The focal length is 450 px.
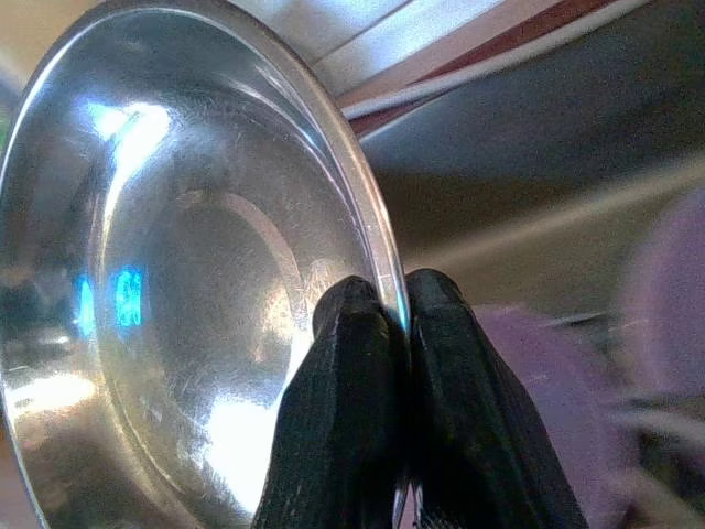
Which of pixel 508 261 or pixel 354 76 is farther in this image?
pixel 354 76

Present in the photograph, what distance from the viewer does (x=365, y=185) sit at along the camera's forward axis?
3.04 inches

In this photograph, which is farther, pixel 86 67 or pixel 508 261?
pixel 508 261

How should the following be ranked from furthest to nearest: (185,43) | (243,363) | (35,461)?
(35,461)
(243,363)
(185,43)

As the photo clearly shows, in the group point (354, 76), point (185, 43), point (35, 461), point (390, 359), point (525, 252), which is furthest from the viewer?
point (354, 76)

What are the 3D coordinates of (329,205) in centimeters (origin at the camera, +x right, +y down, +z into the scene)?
(-0.6, -1.4, 11.4)

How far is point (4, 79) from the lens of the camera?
10.51 inches

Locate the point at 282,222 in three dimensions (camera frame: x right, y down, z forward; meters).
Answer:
(-0.019, -0.010, 0.125)

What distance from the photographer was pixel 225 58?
0.11 m

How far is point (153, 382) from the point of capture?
0.528ft

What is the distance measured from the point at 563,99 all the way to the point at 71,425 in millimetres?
317

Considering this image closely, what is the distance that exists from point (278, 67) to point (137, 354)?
129 millimetres

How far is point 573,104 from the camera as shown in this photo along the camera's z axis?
283 mm

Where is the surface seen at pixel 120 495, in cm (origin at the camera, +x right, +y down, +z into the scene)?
(-8.3, 8.5, 15.9)

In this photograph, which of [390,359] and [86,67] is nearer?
[390,359]

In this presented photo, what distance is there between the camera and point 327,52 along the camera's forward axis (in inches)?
15.37

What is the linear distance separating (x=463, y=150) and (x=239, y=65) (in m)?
0.24

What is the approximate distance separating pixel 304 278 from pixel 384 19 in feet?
1.04

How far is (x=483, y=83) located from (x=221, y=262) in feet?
0.75

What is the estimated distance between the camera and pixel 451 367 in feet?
0.21

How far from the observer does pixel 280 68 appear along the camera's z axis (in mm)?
83

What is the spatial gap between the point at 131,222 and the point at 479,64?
23.7cm

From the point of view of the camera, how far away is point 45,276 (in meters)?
0.17
